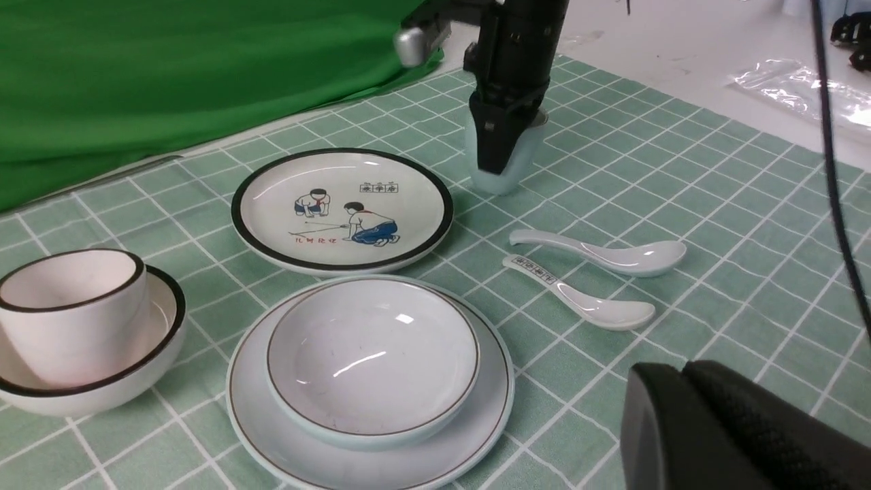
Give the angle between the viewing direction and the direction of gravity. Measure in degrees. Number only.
52
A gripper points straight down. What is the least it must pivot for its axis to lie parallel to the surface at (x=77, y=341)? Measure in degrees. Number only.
2
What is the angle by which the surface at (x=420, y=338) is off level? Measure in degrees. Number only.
54
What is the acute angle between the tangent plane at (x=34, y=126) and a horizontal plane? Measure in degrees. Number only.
74
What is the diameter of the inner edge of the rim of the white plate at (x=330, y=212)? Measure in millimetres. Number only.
177
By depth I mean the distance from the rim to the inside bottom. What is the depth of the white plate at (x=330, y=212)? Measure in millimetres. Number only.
18
